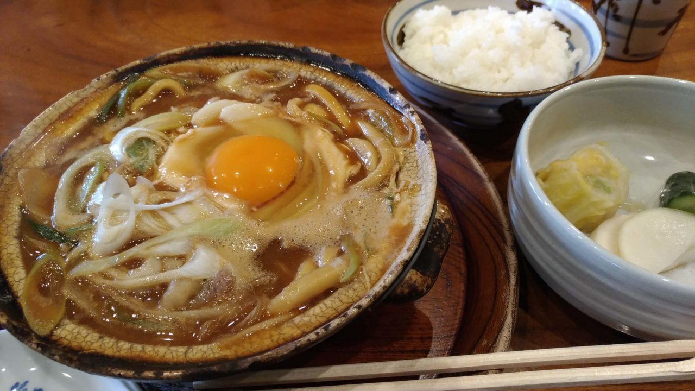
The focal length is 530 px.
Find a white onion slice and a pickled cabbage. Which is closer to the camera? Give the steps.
White onion slice: at (106, 213), depth: about 22.1 cm
Pickled cabbage: at (586, 185), depth: about 24.7 cm
Compare the depths: 22.1 < 24.7
Answer: white onion slice
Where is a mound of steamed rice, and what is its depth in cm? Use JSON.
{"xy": [490, 49], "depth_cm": 33.3}
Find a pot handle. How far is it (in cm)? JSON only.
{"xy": [427, 258], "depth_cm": 22.2}
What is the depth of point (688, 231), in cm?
23.0
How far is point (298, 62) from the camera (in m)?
0.291
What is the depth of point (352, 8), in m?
0.441
